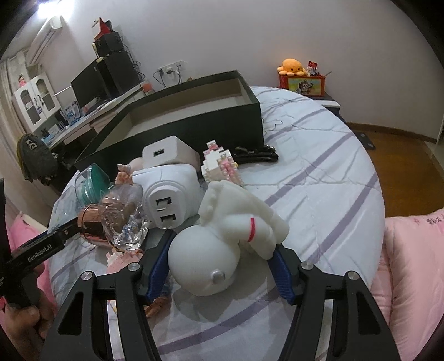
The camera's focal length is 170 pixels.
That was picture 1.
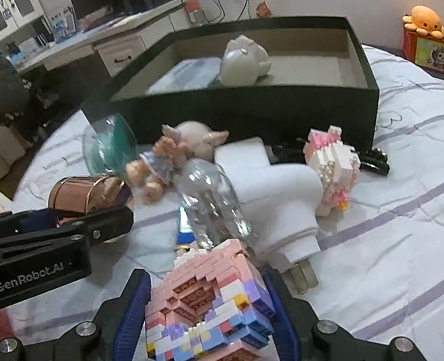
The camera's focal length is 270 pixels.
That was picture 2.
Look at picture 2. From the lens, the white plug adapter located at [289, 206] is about 13.5 centimeters away.
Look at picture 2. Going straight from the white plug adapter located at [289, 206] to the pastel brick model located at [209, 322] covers 7.1 centimeters.
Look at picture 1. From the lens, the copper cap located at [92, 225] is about 12.3 centimeters away.
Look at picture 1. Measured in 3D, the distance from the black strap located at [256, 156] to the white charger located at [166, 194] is 10.3 centimeters.
